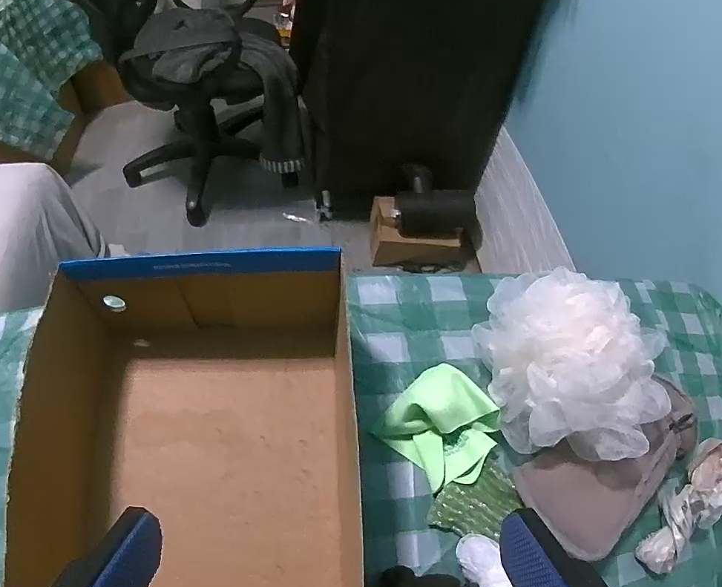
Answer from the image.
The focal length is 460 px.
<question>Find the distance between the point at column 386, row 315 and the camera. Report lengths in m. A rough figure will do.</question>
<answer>Approx. 0.42 meters.</answer>
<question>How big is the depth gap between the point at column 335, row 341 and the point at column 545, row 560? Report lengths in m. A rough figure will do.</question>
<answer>Approx. 0.32 meters.</answer>
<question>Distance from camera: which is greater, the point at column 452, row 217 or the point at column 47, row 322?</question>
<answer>The point at column 452, row 217.</answer>
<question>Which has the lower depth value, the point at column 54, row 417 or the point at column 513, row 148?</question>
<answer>The point at column 54, row 417.</answer>
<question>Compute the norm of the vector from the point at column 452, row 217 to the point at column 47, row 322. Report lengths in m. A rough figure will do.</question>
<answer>Approx. 1.02 meters.</answer>
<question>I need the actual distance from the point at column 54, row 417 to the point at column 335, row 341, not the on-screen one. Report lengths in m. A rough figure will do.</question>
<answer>Approx. 0.24 meters.</answer>
